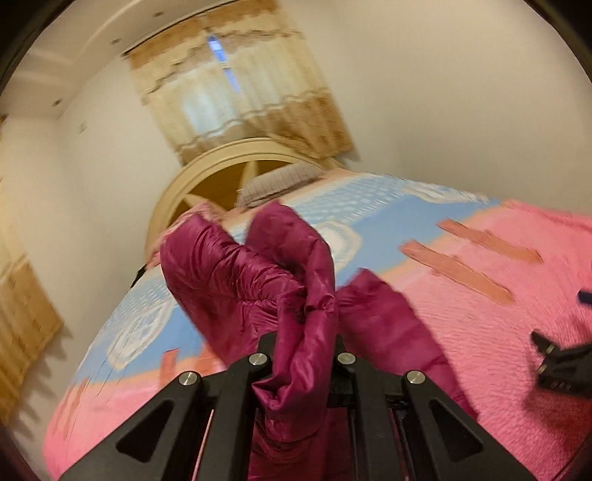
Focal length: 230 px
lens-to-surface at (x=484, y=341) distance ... 0.19 m.
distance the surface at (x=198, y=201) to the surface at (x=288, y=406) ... 1.90 m.
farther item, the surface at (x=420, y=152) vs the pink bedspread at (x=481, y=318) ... The surface at (x=420, y=152).
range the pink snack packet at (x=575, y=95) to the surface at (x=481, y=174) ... Pink snack packet not visible.
